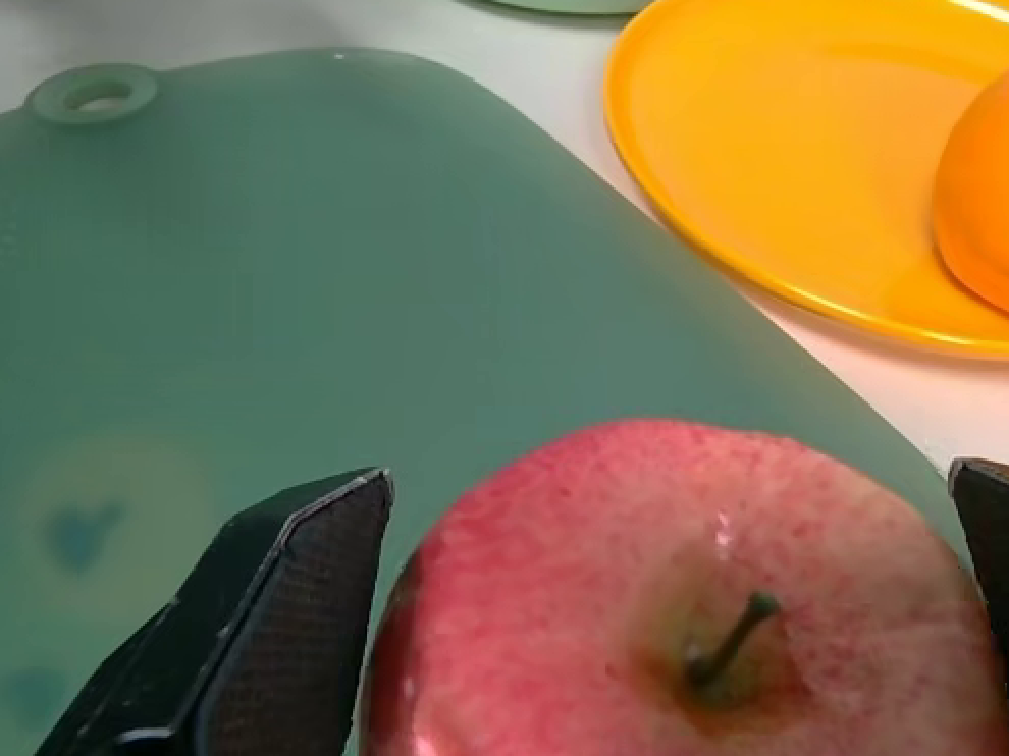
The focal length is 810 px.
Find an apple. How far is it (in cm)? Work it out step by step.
Location: (683, 683)
Edges: (369, 673), (999, 673)
Apparent span = 999 - 369 = 630 px
True span ≈ 6.4 cm
Depth = focal length * true span / apparent span = 810 * 6.4 / 630 = 8.2 cm
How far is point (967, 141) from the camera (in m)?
0.20
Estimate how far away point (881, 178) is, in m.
0.25
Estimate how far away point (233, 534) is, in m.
0.07
